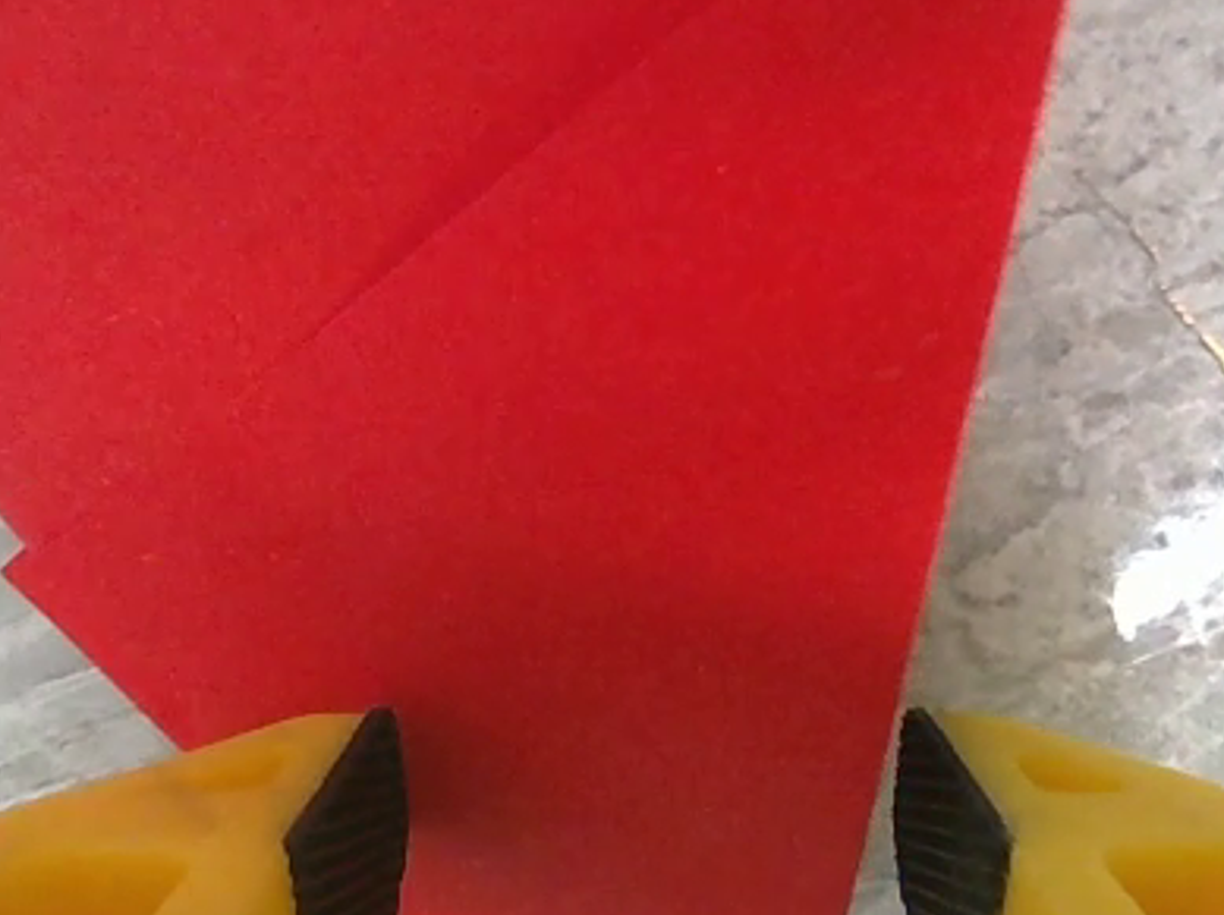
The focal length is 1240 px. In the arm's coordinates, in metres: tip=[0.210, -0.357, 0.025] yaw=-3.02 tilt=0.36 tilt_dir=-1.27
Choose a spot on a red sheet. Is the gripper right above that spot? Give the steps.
Red sheet: pixel (376, 61)
Spot straight below the gripper: (656, 731)
Gap right in the image: about -0.021 m
Gap up in the image: about 0.054 m
Image right, in the arm's axes = (cos(yaw), sin(yaw)) = (cos(-3.02), sin(-3.02)) = (-0.993, -0.121)
Image up, in the arm's axes = (-sin(yaw), cos(yaw)) = (0.121, -0.993)
Move = gap right * image right + gap up * image up = -0.021 * (-0.993, -0.121) + 0.054 * (0.121, -0.993) = (0.027, -0.051) m
Goal = tip + move = (0.210, -0.357) + (0.027, -0.051) = (0.237, -0.408) m
Length of the move = sqrt(0.027^2 + (-0.051)^2) = 0.058 m
Lined up (within 0.02 m)? 0.058 >= 0.02, so no
